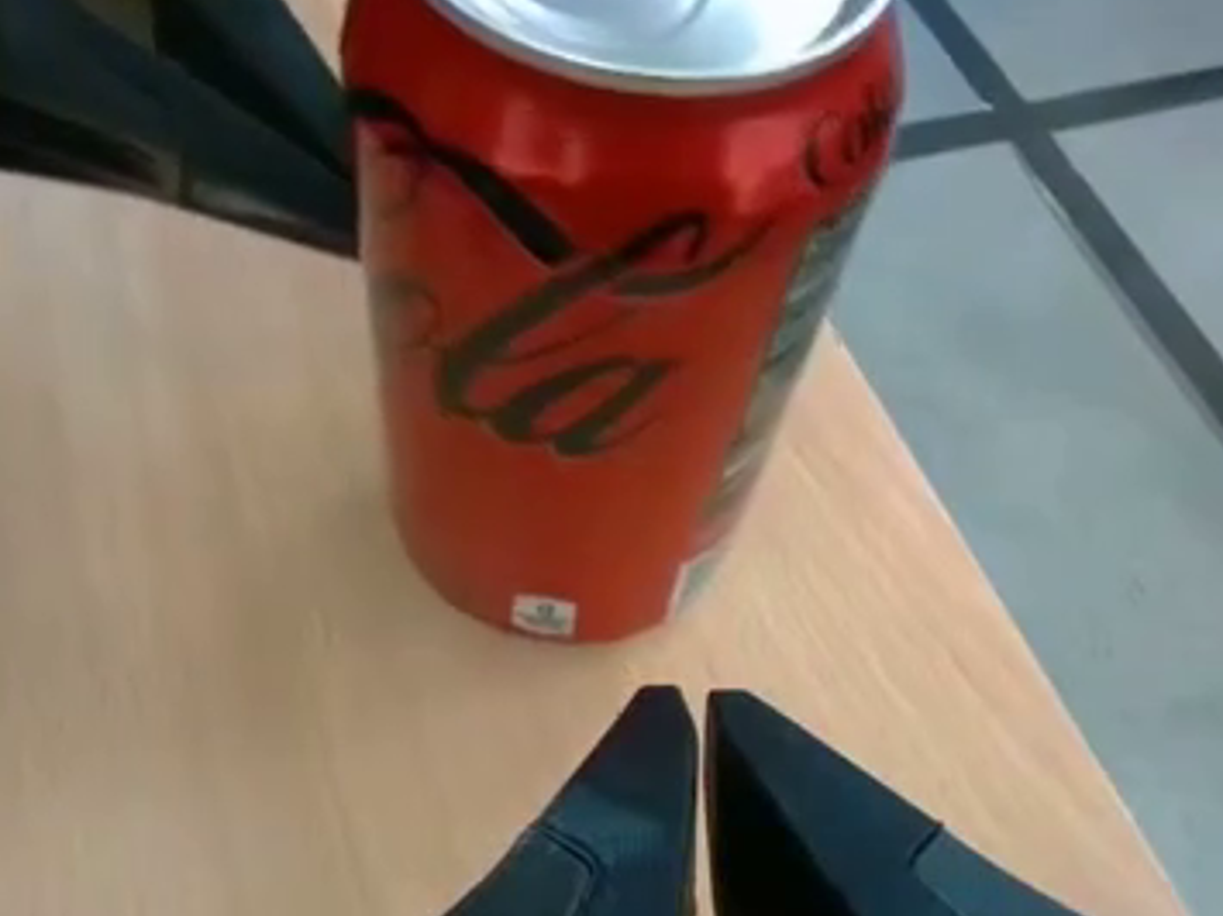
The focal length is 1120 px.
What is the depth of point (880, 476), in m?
0.233
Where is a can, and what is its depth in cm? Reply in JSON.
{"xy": [604, 290], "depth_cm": 13.3}
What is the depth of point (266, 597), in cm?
20.8
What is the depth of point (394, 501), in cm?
20.3
